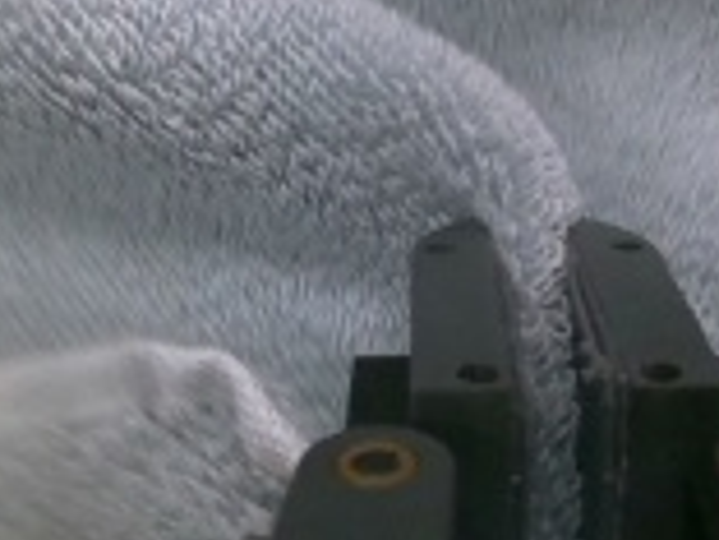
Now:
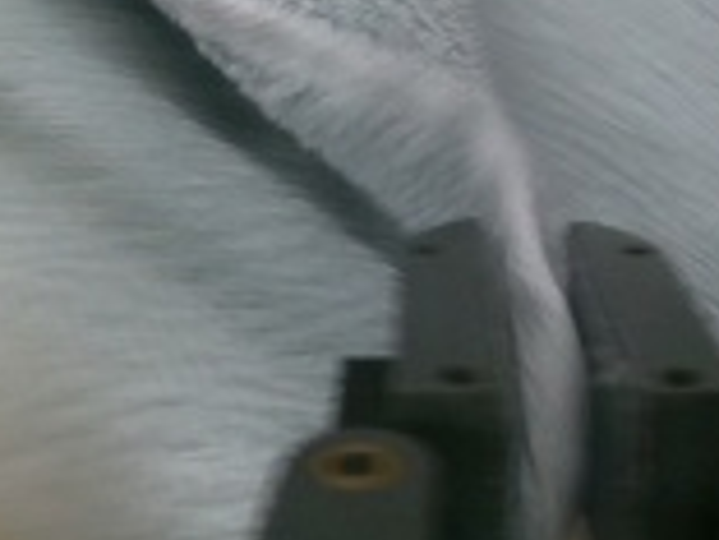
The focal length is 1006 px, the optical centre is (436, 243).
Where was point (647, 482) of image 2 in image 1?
on the gripper
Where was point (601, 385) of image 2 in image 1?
on the gripper
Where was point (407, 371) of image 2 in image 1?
on the gripper
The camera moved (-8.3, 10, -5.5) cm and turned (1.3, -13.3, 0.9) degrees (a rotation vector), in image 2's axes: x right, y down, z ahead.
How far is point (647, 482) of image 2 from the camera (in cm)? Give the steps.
In image 1: it moves with the camera, so can't triangulate
Depth by eye: about 7.9 cm
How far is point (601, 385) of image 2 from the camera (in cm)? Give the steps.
In image 1: it moves with the camera, so can't triangulate
Depth by eye: about 8.5 cm
